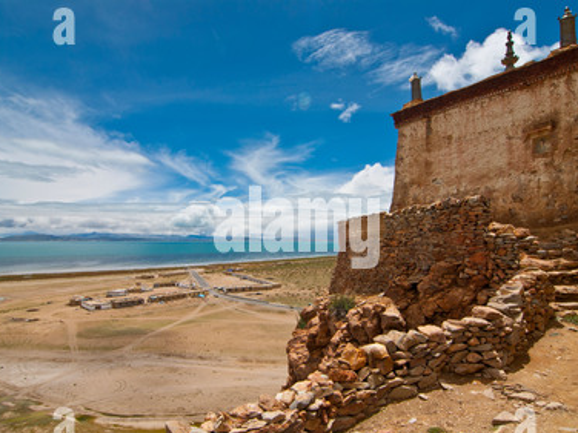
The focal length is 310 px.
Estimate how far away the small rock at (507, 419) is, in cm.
432.4
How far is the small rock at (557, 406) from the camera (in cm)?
453.1
